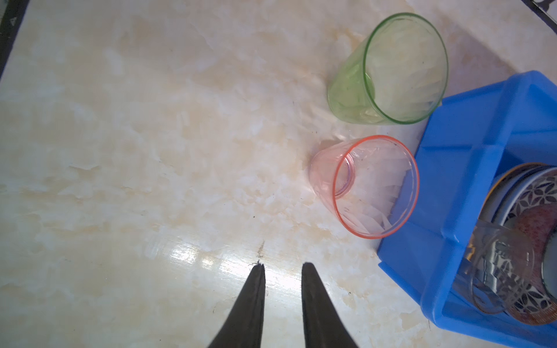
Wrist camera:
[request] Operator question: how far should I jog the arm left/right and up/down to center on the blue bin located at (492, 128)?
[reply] Needs 20.1 centimeters right and 3.5 centimeters up to point at the blue bin.
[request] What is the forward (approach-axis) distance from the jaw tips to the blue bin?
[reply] 11.5 centimeters.
